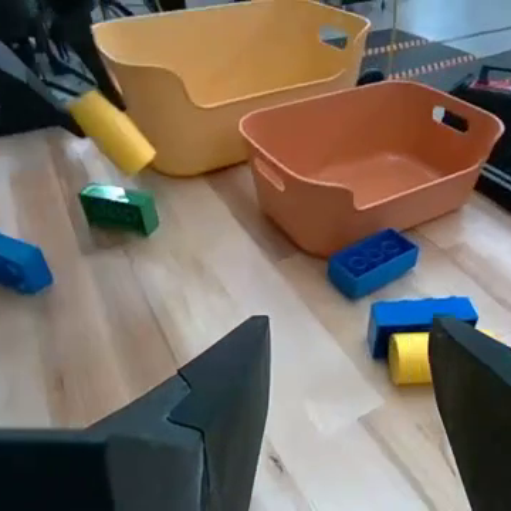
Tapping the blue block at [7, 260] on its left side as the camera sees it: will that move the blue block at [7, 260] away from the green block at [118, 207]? No
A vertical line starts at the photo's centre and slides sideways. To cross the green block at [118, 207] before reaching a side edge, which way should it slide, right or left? Left
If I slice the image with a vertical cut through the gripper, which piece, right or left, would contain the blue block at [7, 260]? Left
